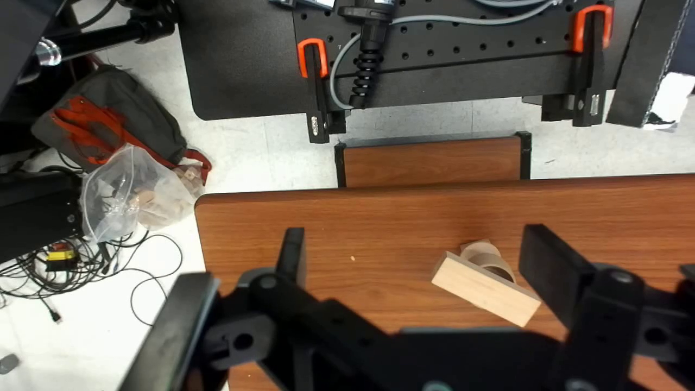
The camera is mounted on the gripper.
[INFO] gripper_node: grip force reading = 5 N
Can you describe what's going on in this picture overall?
A dark gripper hovers over a reddish-brown wooden surface where a couple of pale wooden pieces sit together. Beyond it are a black work surface with orange-handled clamps and a light floor. Off to the left there is a grey and orange bag, a clear plastic bag and a tangle of cables.
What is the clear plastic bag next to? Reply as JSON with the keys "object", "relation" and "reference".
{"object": "clear plastic bag", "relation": "next to", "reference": "grey and orange bag"}
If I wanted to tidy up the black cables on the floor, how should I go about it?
Gently untangle them by hand and coil them loosely, without yanking on any that might be plugged in.
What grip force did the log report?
5 N
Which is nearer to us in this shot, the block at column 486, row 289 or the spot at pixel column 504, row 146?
The block at column 486, row 289.
